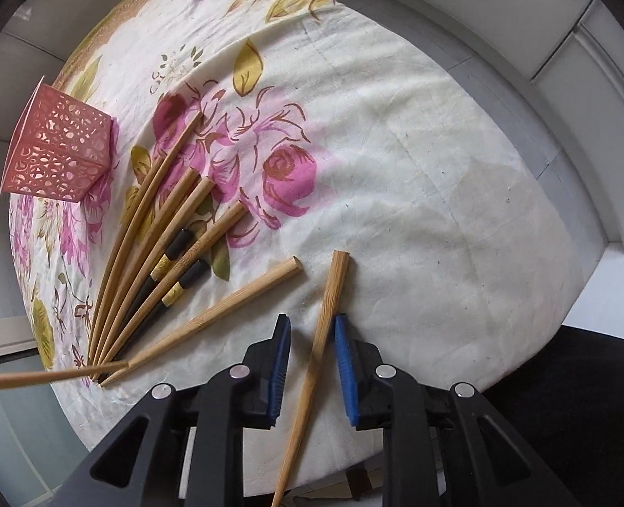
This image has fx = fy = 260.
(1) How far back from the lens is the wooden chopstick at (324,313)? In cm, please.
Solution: 12.4
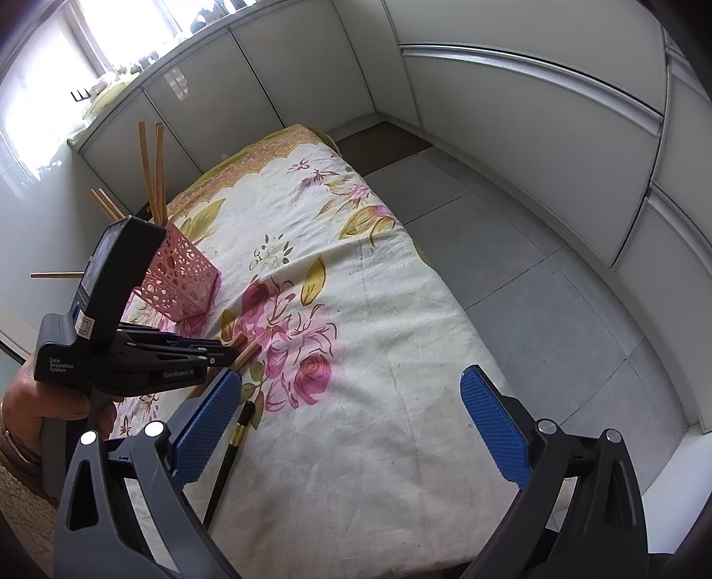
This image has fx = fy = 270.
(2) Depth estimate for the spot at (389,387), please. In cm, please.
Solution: 17.7
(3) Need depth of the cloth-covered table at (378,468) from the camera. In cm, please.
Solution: 14.8
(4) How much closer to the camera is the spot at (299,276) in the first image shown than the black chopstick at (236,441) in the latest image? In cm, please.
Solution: 5.6
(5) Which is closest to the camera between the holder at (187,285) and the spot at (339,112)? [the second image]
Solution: holder at (187,285)
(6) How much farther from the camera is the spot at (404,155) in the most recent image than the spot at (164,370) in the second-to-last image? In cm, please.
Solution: 76.2
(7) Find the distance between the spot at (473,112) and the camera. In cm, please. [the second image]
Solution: 51.4
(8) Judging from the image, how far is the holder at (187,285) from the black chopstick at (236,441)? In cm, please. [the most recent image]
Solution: 18.2
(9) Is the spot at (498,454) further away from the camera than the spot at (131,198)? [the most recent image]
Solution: no
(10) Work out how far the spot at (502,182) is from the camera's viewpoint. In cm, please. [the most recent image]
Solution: 61.0
